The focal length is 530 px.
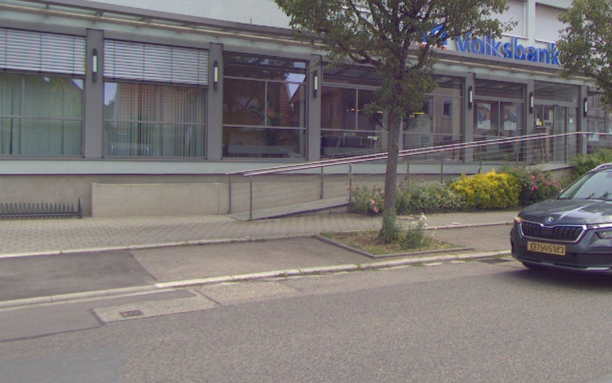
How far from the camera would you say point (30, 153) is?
39.0ft

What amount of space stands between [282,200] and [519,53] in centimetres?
1050

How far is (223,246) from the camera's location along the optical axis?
8990 mm

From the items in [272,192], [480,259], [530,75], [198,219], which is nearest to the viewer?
[480,259]

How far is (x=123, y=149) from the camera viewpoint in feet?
43.6

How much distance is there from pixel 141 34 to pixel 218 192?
4159mm

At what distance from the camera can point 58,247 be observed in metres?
8.46

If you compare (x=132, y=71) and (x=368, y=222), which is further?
(x=132, y=71)

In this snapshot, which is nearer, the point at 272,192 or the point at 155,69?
the point at 155,69

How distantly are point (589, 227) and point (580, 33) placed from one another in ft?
27.5

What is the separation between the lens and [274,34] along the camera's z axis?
14236 millimetres

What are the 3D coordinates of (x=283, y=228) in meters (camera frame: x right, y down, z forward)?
(-0.44, 0.70, 10.51)

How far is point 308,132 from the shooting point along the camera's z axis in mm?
15046

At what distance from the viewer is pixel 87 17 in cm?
1224

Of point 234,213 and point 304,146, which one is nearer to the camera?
point 234,213

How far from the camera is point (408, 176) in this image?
52.7 ft

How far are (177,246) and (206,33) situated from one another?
6.68 metres

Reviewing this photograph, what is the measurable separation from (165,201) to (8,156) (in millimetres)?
3517

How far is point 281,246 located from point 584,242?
464 cm

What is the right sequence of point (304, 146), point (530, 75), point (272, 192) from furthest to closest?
point (530, 75)
point (304, 146)
point (272, 192)

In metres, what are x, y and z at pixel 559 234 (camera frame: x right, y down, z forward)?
(3.38, 0.55, 7.05)

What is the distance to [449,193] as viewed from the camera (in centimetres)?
1420

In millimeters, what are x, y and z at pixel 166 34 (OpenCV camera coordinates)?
(-3473, -3758, 13045)
